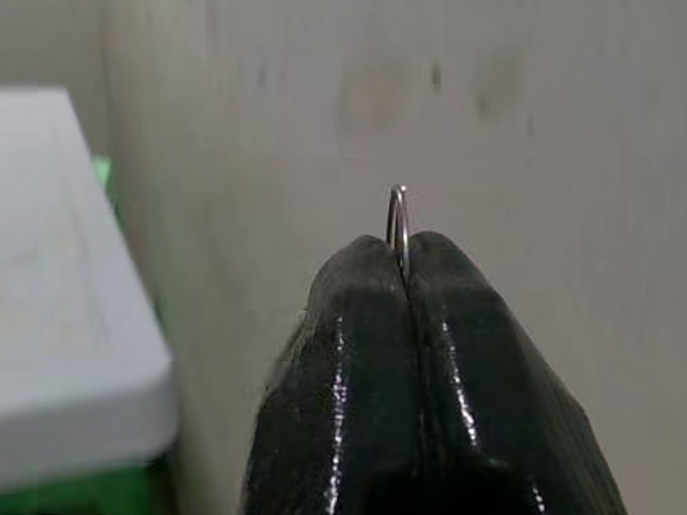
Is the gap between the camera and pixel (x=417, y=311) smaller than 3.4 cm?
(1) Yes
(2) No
2
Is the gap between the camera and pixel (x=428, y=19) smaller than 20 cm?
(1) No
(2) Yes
1
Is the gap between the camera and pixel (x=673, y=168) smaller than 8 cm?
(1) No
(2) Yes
1
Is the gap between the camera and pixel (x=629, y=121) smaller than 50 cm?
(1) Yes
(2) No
1
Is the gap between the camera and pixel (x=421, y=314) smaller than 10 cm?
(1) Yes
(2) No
1
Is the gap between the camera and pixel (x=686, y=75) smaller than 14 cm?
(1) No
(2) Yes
1
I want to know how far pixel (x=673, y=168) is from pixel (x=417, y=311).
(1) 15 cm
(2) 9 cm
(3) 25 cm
1
